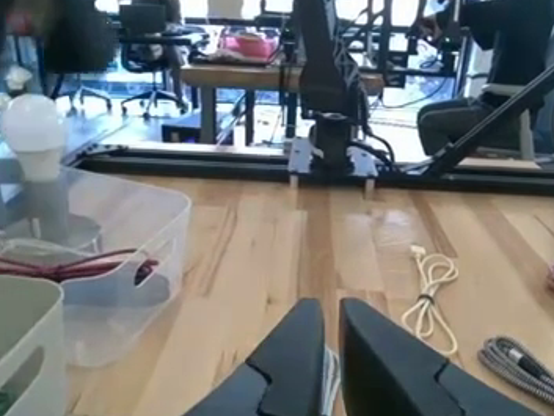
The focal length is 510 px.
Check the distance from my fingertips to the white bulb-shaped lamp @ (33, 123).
approx. 43.0 cm

